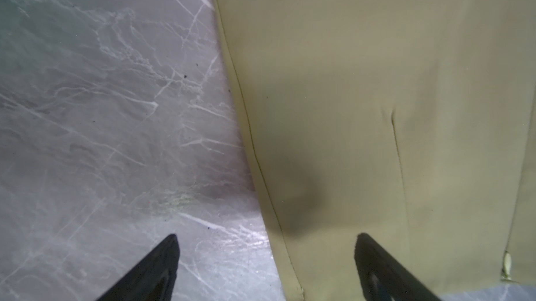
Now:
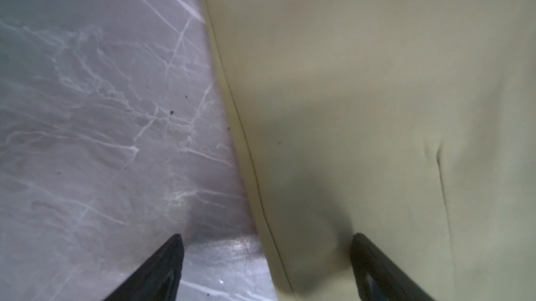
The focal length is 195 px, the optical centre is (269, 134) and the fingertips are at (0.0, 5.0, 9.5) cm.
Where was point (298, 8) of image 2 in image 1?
[284, 1]
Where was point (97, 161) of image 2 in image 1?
[124, 113]
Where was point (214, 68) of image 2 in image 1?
[219, 44]
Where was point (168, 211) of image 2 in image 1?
[179, 155]
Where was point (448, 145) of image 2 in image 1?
[399, 109]
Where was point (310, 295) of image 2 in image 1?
[296, 236]
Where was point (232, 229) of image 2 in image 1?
[230, 172]
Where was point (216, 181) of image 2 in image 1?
[218, 132]
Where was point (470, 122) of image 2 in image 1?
[414, 92]
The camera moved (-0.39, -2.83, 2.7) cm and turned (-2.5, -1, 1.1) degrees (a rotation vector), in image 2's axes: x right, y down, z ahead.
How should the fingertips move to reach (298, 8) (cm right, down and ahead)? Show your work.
In image 1: (284, 1)
Lens distortion: small, but non-square pixels can throw off triangulation
Estimated depth ≈ 8.9 cm
Right of the camera ≈ 1.3 cm
Down from the camera ≈ -5.4 cm
From the fingertips = (right, down, depth) - fingertips = (1.3, -5.4, 8.9) - (0.0, 5.0, 9.5) = (1.3, -10.4, -0.6) cm
Would the fingertips close on that exact spot? no
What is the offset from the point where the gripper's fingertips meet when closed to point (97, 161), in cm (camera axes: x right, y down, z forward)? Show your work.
In image 1: (124, 113)
Lens distortion: small
With the camera's turn undone = (124, 113) rotated by (2.5, 1, -1.1) degrees = (128, 107)
Shift in y = 107 - 161 = -54 px
Pixels from centre = 107 - 134 = -27 px
Depth = (focal length × move down - pixels from centre × move ahead) / shift = (195 × (-2.83) - (-27) × 2.7) / (-54) = (-551.85 - (-72.9)) / (-54) = -478.95 / (-54) = 8.9 cm
Right of the camera = (x - centre x) × depth / focal length = (97 - 269) × 8.9 / 195 = -7.9 cm
Down from the camera = (y - centre y) × depth / focal length = (161 - 134) × 8.9 / 195 = 1.2 cm
From the fingertips = (right, down, depth) - fingertips = (-7.9, 1.2, 8.9) - (0.0, 5.0, 9.5) = (-7.9, -3.8, -0.6) cm
Would the fingertips close on that exact spot? no
